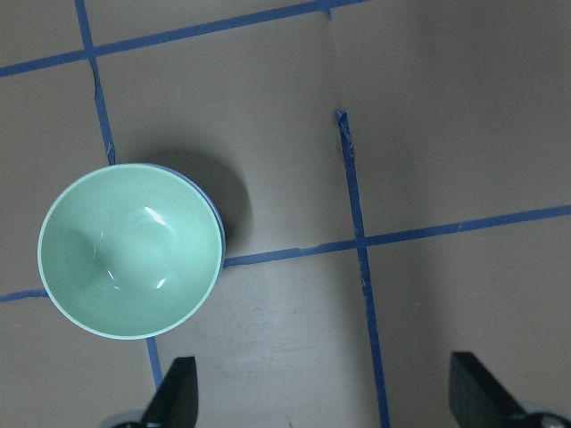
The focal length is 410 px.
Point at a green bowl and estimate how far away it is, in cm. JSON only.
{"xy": [131, 241], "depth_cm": 42.4}
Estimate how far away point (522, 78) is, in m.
0.40
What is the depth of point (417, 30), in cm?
39.9
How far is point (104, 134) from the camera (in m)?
0.42
